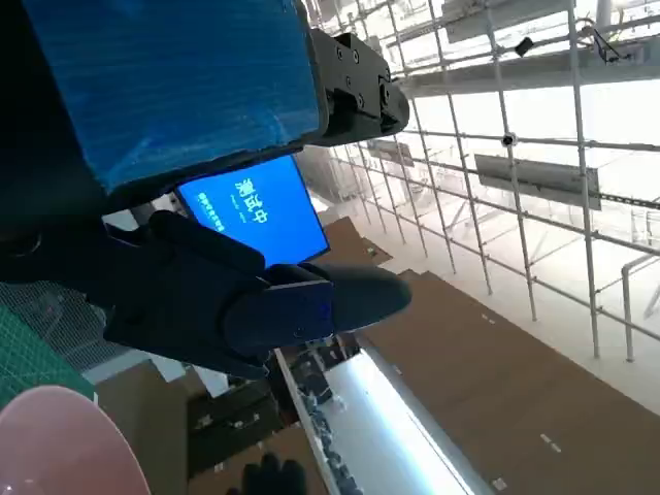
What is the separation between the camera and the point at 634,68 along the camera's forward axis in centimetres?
212.9

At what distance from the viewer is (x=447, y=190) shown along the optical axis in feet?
14.52

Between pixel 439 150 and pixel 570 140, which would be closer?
pixel 570 140

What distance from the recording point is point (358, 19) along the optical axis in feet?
14.95

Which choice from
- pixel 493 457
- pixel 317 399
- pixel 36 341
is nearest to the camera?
pixel 36 341

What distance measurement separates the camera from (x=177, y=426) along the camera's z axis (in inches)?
112.06

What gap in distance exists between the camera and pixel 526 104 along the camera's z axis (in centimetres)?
304.6

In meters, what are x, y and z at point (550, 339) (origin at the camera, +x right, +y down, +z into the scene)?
(1.744, 0.706, 3.162)

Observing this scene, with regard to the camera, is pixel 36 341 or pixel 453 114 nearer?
pixel 36 341

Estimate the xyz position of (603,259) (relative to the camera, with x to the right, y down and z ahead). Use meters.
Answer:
(2.056, 0.069, 2.995)

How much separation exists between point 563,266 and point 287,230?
301.5 cm

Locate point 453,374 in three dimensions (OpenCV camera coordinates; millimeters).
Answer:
(916, 918, 2967)

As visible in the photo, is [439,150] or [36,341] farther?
[439,150]

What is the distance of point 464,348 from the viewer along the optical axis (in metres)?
3.16

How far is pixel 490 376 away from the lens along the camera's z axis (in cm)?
287.5

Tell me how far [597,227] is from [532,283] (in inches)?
31.54

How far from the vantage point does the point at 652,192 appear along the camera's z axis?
2.50 m

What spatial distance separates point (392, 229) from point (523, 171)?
2164 millimetres

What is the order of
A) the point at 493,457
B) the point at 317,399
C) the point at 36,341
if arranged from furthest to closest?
the point at 317,399 → the point at 493,457 → the point at 36,341

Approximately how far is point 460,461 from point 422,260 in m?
2.57

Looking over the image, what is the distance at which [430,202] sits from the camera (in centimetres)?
475.6

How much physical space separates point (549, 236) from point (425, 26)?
7.176ft

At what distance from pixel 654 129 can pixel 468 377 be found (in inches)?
76.09
